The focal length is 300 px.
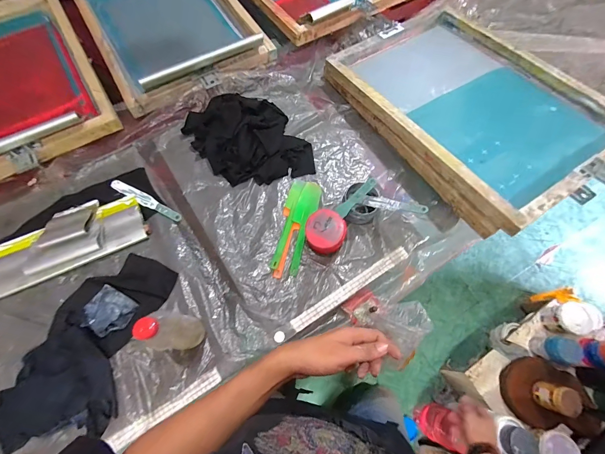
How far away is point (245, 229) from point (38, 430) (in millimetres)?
572

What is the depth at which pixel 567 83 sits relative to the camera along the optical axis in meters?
0.79

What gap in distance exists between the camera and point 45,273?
2.248 feet

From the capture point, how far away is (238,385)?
0.39 m

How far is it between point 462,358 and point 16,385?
165.9 cm

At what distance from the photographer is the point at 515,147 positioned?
2.451 feet

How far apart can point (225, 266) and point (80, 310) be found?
1.064 ft

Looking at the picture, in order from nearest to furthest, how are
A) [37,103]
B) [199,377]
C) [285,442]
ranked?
[285,442] < [199,377] < [37,103]

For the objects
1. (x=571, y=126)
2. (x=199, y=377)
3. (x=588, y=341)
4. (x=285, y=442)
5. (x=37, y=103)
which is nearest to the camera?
(x=285, y=442)

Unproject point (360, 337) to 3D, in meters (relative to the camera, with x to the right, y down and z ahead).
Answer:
(0.081, 0.155, 0.419)

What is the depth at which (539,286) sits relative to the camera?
1.63 meters

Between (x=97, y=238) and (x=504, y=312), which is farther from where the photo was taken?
(x=504, y=312)

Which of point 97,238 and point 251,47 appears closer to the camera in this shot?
point 97,238

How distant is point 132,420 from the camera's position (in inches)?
23.08

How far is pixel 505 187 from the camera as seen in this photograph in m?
0.66

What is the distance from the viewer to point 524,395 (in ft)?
3.78

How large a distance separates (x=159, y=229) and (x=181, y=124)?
31.3 centimetres

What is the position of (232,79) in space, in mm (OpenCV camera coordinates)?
(-201, -425, 859)

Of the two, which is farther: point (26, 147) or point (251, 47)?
point (251, 47)

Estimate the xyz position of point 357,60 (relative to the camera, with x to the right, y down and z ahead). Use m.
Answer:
(0.163, -0.492, 0.886)

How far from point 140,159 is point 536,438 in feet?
5.25

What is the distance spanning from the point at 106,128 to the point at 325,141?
597 mm

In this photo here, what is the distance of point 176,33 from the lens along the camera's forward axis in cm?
121.9
